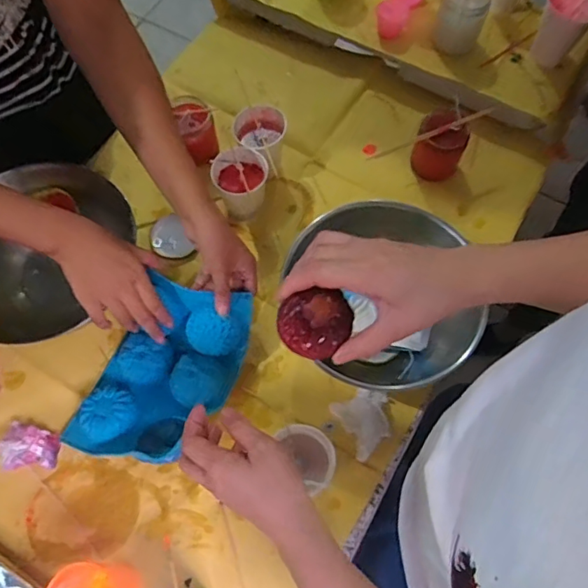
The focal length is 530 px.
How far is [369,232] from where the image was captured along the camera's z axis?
65.6cm

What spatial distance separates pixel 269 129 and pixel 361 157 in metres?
0.14

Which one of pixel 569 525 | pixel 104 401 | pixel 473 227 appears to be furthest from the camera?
pixel 473 227

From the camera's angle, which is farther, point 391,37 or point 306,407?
point 391,37

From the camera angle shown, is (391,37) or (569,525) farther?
(391,37)

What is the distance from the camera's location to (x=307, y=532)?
0.41 metres

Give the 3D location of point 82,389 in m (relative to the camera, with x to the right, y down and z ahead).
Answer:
(-0.266, 0.120, 0.662)

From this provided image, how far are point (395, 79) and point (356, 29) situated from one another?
0.360 feet

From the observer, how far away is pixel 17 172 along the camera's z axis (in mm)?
637

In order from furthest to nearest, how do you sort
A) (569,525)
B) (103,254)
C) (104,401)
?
(104,401)
(103,254)
(569,525)

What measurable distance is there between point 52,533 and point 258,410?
0.27m

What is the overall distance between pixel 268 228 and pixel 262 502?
1.339 ft

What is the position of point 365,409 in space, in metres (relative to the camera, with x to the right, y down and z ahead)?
(0.085, 0.138, 0.631)

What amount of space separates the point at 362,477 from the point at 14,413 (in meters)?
0.43

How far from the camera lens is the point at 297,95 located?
2.763ft

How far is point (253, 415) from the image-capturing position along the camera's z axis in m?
0.64

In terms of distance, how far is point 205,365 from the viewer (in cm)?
62.9

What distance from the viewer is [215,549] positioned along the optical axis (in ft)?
1.94

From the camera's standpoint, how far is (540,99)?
75.9 centimetres

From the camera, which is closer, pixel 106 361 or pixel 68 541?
pixel 68 541

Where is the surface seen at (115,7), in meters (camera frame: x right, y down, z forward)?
(-0.186, -0.299, 0.549)

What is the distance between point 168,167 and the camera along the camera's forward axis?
0.57 meters

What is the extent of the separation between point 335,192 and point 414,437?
35.3cm
